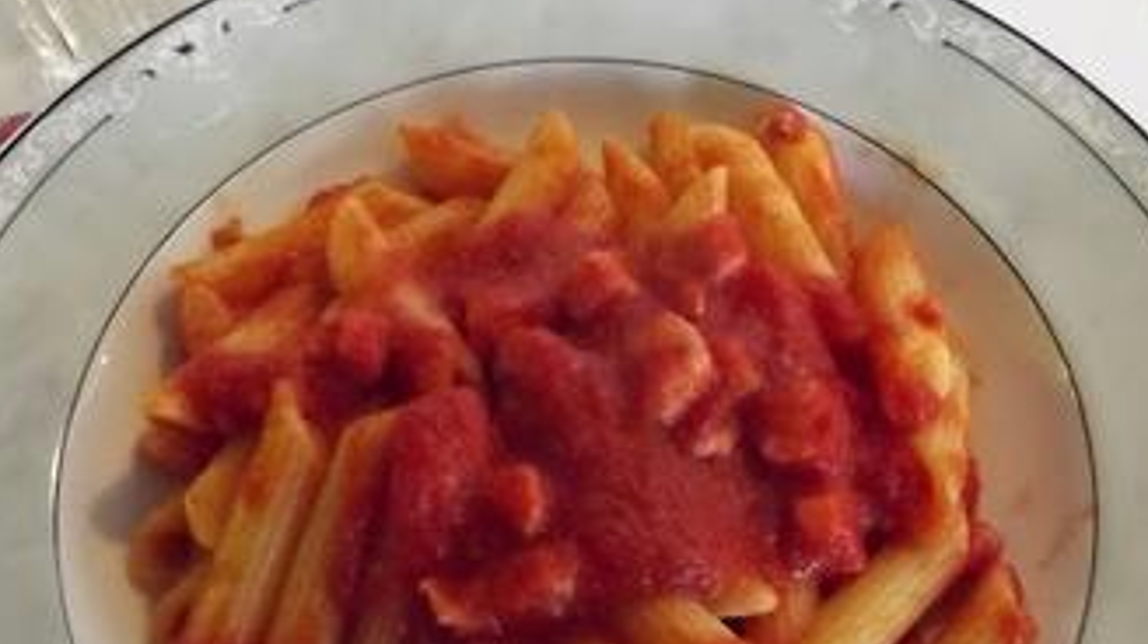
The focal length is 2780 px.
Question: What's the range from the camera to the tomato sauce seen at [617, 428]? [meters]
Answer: approx. 0.439 meters

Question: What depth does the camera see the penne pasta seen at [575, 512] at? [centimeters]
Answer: approx. 43.5 centimeters

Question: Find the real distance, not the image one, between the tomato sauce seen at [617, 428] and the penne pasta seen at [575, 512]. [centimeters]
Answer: approx. 1.5 centimeters

